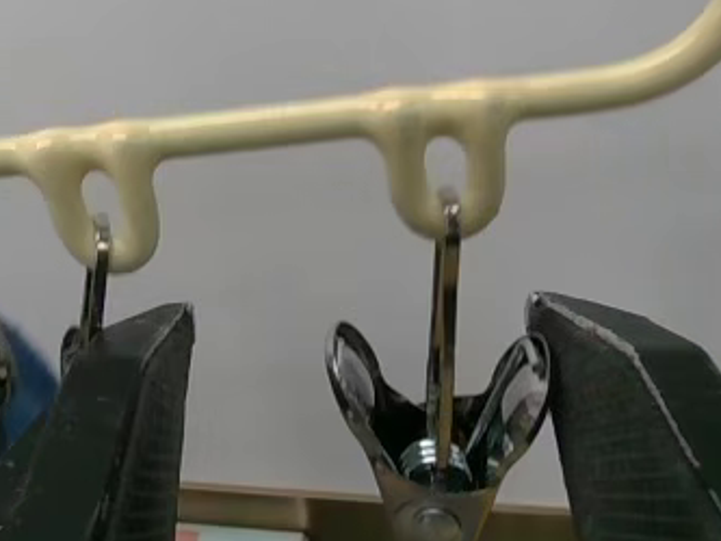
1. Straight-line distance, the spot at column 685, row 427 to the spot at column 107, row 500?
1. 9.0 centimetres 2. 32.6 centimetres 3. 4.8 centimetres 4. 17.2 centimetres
3
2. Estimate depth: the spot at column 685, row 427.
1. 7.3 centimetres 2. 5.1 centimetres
1
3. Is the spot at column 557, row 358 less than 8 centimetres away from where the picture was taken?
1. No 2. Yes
1
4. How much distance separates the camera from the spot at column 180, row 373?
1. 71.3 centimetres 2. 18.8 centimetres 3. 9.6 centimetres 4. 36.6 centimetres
3
